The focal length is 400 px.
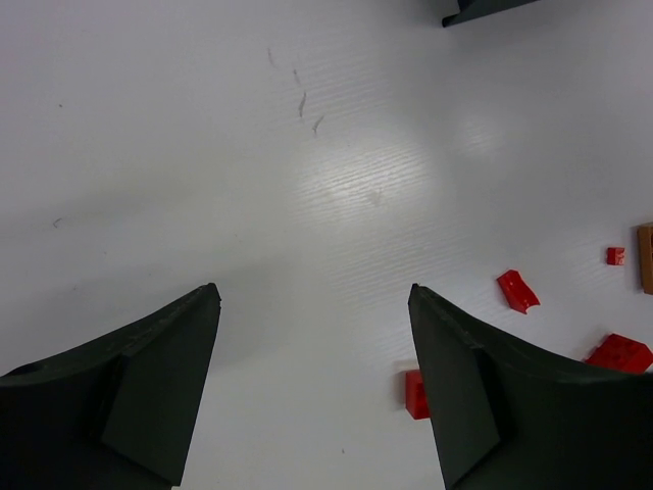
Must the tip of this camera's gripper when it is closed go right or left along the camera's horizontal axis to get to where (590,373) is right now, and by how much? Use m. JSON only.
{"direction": "right", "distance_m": 0.051}

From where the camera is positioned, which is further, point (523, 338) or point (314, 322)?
point (523, 338)

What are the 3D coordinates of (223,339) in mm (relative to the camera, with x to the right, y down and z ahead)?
(-79, 70, 297)

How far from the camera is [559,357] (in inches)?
3.12

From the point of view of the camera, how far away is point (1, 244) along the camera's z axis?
0.860 feet

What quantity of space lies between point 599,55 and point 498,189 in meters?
0.15

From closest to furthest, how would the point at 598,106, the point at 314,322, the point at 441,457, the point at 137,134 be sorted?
the point at 441,457, the point at 137,134, the point at 314,322, the point at 598,106

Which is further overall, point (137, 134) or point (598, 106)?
point (598, 106)

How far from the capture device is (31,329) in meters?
0.27

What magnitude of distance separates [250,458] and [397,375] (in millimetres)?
133

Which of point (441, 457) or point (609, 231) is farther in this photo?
point (609, 231)

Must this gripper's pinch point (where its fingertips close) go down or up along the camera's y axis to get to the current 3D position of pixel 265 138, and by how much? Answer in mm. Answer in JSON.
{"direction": "up", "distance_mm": 96}

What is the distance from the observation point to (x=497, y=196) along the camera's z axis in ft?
1.08

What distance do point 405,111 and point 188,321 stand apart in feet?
0.81

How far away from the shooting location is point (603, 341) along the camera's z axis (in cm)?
36.6

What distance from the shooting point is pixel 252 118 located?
0.29 metres

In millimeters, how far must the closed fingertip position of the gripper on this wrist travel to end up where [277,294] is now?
157

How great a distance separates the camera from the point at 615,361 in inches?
13.52

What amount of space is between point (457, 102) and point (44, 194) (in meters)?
0.31

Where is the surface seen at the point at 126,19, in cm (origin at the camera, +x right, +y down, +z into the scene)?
(-13.6, -15.0, 26.4)

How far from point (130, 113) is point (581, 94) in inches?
14.07

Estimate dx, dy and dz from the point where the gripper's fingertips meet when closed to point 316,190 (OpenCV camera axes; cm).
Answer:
(-0.3, -6.0, 15.0)

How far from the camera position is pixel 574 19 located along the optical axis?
32.8cm

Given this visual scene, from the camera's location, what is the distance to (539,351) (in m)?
0.09

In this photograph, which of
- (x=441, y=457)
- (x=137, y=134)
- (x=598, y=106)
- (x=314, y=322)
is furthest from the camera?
(x=598, y=106)

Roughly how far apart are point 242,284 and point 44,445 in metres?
0.23

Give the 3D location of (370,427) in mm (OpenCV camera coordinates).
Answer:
(33, 150, 328)
